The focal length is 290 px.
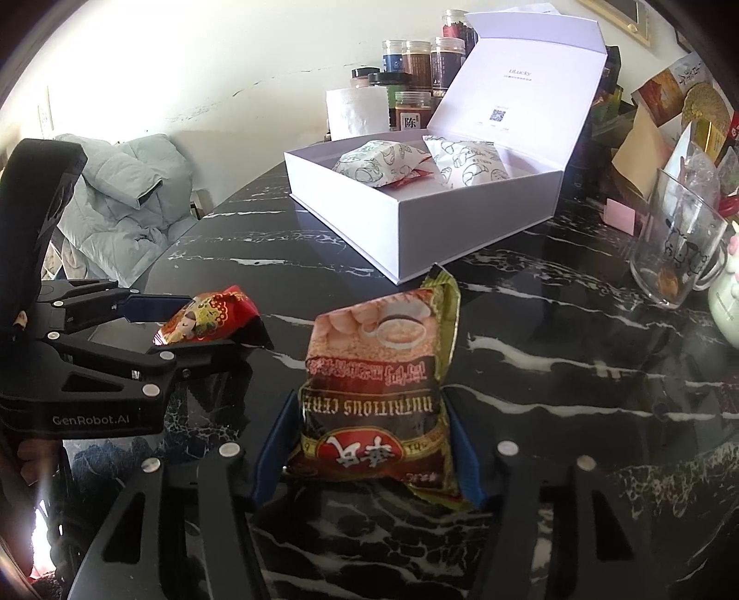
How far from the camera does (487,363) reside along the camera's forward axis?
0.14 m

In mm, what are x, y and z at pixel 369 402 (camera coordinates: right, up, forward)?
(1, -28, 93)

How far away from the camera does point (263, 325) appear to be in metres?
0.17

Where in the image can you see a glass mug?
[675, 257]

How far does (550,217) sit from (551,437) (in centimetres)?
25.4

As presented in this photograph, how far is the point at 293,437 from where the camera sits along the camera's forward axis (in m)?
0.09

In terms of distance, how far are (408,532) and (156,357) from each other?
12.6cm

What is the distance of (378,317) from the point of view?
0.11 meters

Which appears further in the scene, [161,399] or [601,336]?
[601,336]

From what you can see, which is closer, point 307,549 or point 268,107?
point 307,549

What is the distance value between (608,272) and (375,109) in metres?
0.34

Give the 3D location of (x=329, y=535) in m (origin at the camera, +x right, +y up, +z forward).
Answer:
(-0.015, -0.085, 0.088)

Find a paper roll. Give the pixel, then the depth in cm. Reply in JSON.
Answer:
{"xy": [354, 111], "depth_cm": 30.6}

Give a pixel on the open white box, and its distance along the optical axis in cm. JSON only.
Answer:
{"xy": [414, 231], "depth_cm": 16.3}

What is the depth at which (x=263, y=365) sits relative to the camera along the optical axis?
5.87 inches

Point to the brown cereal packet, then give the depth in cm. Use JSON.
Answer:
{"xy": [379, 396], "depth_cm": 9.4}

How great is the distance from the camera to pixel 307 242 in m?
0.24

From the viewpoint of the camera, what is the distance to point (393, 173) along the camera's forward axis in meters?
0.28

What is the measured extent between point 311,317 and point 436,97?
0.43 m

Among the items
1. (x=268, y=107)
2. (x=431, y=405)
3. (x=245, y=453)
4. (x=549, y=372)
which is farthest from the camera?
(x=268, y=107)

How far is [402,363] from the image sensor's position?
0.329 feet
